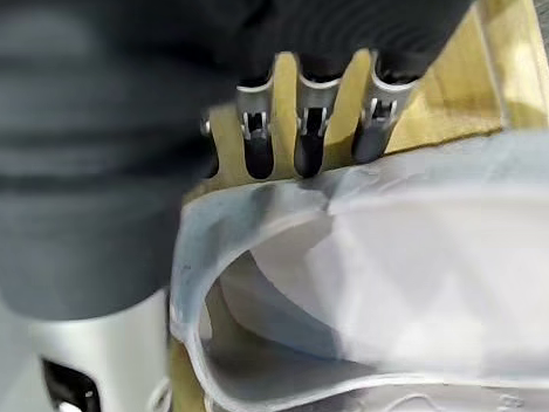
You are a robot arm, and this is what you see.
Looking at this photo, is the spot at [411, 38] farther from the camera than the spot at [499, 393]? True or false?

false

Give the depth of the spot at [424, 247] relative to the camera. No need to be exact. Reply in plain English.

Along the camera's viewing axis, the spot at [424, 247] is 144 mm out.

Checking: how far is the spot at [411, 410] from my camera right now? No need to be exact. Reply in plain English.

Along the camera's viewing axis, the spot at [411, 410] is 146 mm out.

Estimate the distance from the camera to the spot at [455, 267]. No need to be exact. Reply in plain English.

From the look of it, the spot at [455, 267] is 146 mm from the camera.

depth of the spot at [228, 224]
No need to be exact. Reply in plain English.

The range from the camera to the spot at [228, 224] is 139 mm.

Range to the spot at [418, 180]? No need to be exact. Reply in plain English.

Seen from the camera, the spot at [418, 180] lies at a depth of 135 mm.

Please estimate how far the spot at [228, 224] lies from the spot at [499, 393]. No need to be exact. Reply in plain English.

As the crow flies, the spot at [228, 224] to the spot at [499, 393] is 124 mm.

